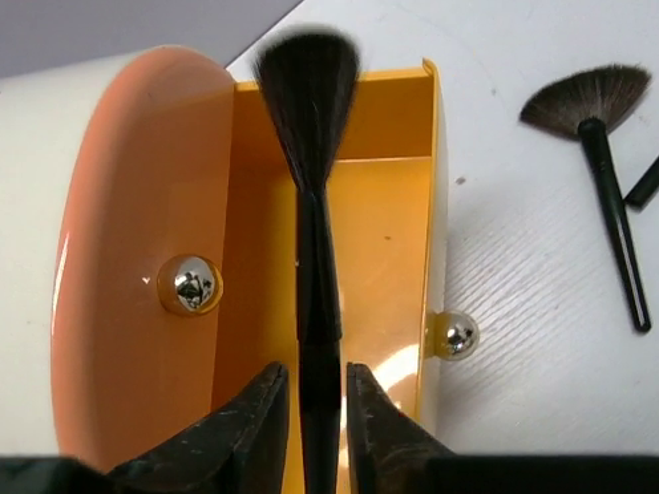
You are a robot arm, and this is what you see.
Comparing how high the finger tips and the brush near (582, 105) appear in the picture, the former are lower.
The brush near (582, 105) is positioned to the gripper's right.
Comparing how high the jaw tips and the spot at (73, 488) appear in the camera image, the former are higher.
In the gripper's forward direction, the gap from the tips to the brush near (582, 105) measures 0.261 meters.
